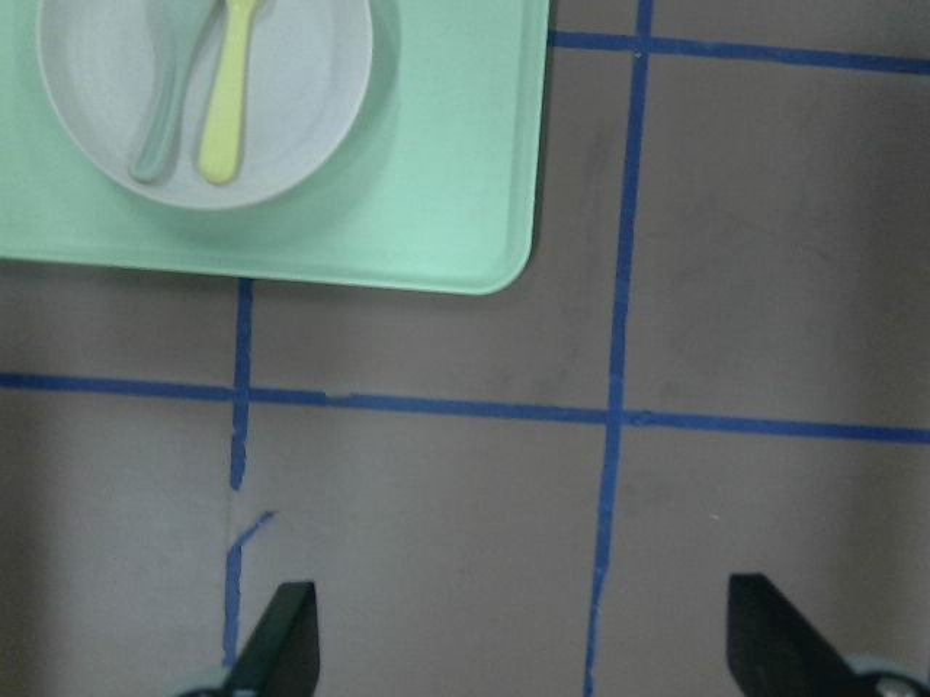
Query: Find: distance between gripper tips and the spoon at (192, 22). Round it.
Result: About 40 centimeters from the spoon at (192, 22).
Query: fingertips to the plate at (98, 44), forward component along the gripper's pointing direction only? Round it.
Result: Around 28 centimeters to go.
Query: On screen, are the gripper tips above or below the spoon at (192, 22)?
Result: The gripper tips appear below the spoon at (192, 22) in the 2D image.
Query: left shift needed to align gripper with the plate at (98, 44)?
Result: yes
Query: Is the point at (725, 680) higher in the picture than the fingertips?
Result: No.
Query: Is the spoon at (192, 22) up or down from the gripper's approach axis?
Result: Shift up.
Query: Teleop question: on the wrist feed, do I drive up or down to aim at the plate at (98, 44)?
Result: The answer is up.
